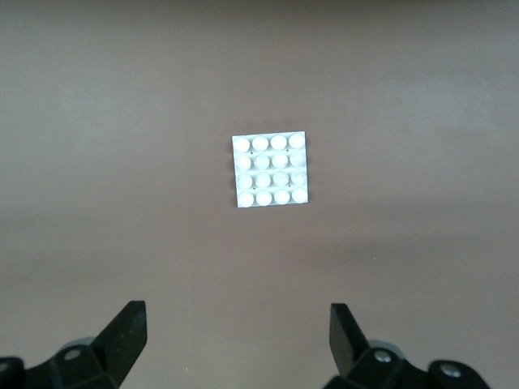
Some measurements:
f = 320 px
in-plane offset from the gripper axis to the white square studded plastic plate @ x=269, y=160 (centimetres; count right and up as positive) = (3, 8)
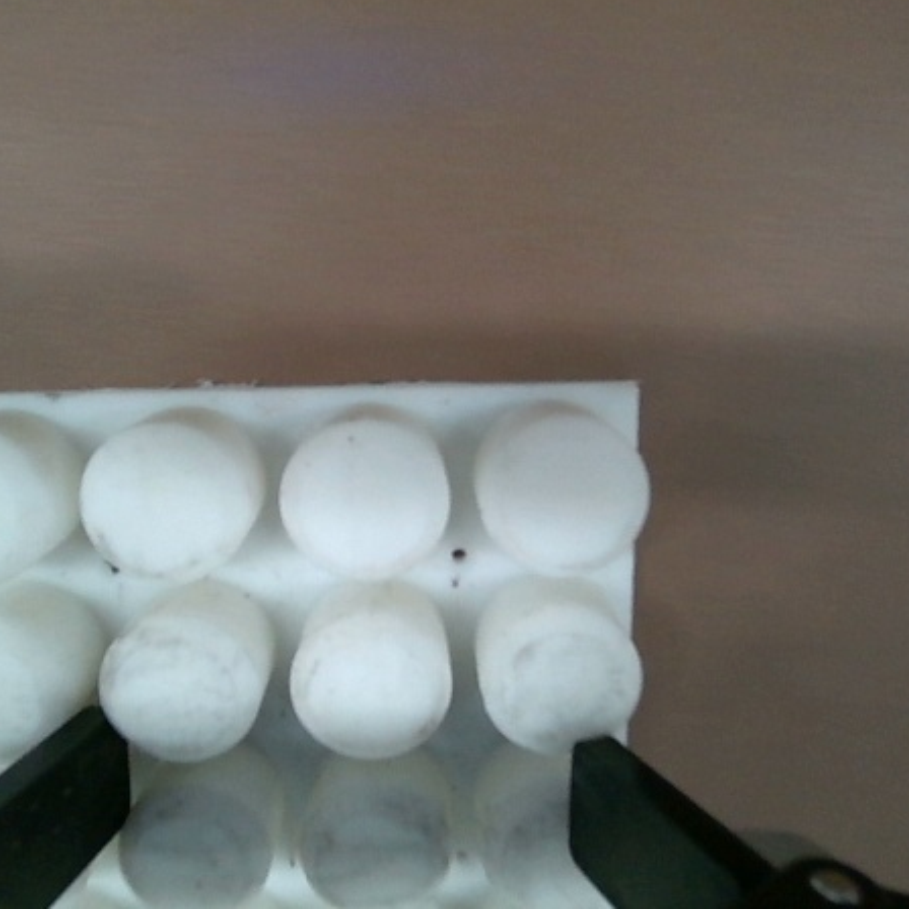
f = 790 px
in-plane offset from the gripper axis to the white square studded plastic plate @ x=327, y=599 (centimetres; positive means right and up) = (0, 3)
